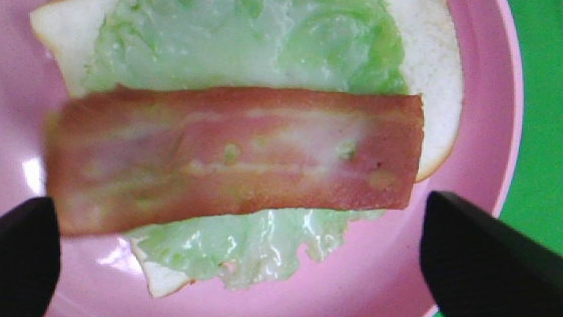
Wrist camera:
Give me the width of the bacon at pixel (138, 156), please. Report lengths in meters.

0.043 meters, roughly.

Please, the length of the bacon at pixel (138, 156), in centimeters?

Approximately 12.4 centimeters.

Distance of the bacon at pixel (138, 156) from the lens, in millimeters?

Roughly 156 millimeters from the viewpoint.

